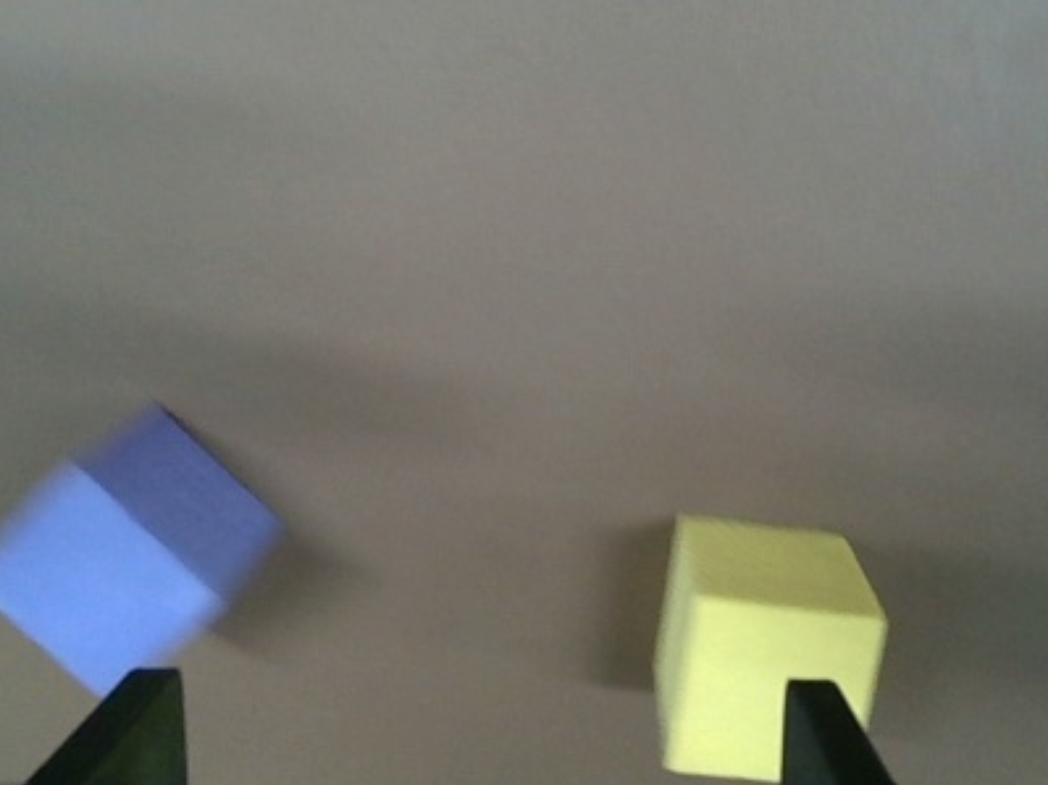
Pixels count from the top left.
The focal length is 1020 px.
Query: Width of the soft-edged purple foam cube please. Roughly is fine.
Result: 8 cm
